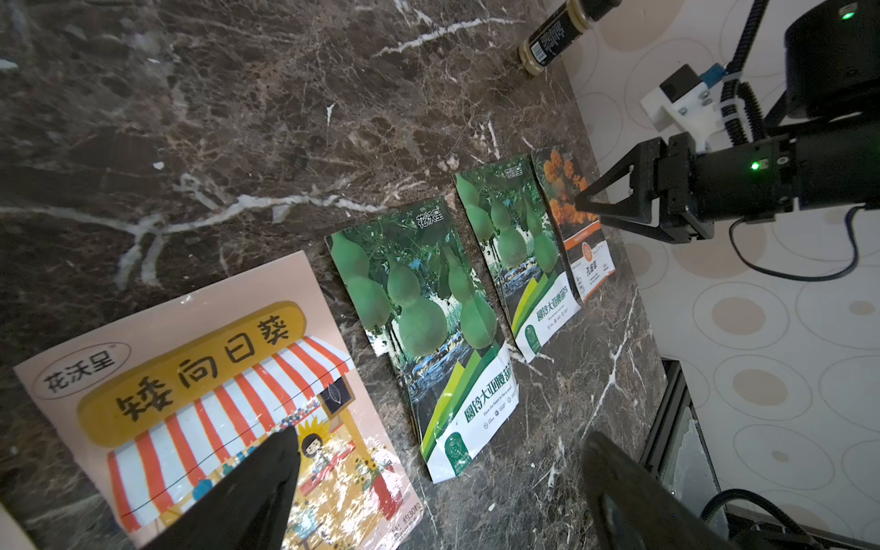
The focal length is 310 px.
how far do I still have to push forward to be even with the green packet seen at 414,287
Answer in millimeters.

Roughly 129 mm ahead of the tips.

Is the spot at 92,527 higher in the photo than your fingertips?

No.

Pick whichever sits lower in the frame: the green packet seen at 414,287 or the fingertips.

In the frame, the fingertips appear lower than the green packet seen at 414,287.

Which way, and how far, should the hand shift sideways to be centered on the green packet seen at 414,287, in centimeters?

1.5 cm left, more or less.

